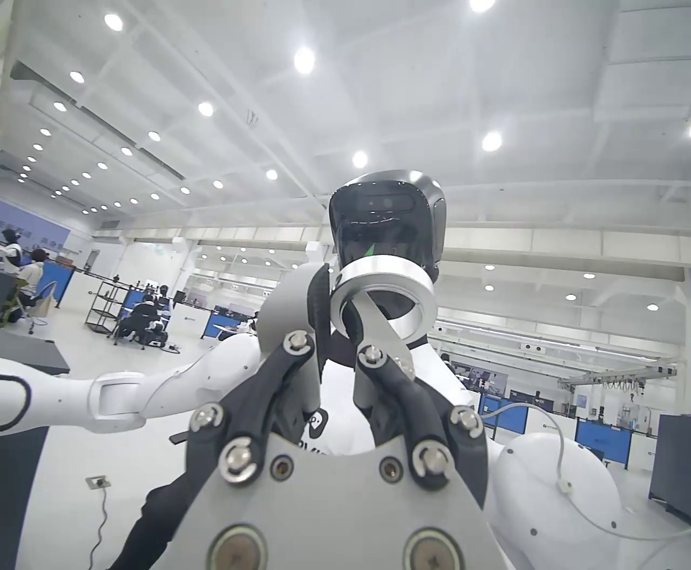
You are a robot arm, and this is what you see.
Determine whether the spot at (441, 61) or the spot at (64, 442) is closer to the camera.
Should be the spot at (64, 442).
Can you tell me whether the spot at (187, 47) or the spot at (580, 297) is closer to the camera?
The spot at (187, 47).
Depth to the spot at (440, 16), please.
About 272 cm.
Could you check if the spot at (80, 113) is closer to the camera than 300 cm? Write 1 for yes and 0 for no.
0
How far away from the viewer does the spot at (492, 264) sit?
627 cm or so.
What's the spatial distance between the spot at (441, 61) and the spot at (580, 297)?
I'd say 636 cm.
